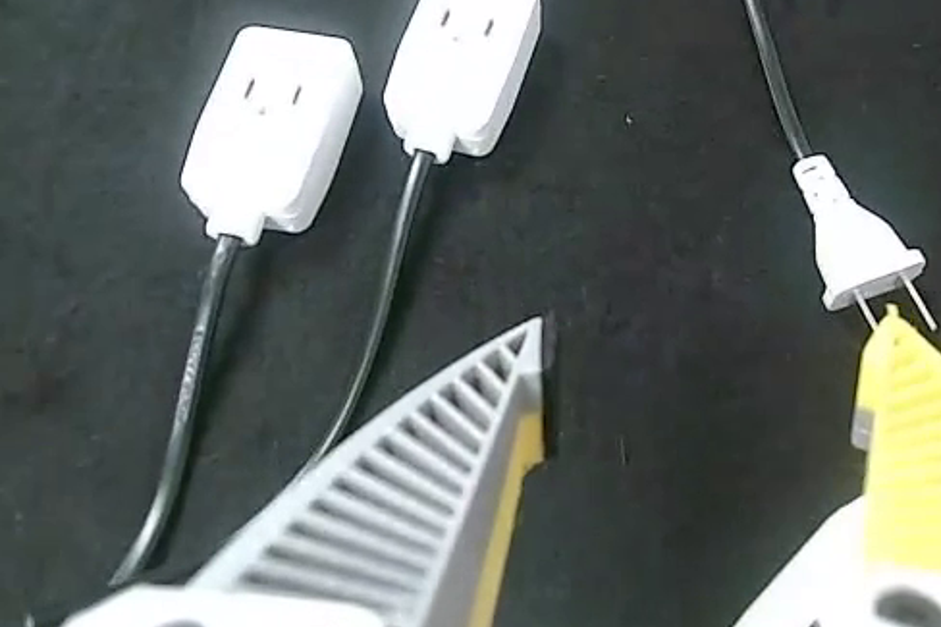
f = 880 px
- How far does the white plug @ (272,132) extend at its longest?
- Roughly 5.4 centimeters at its longest.
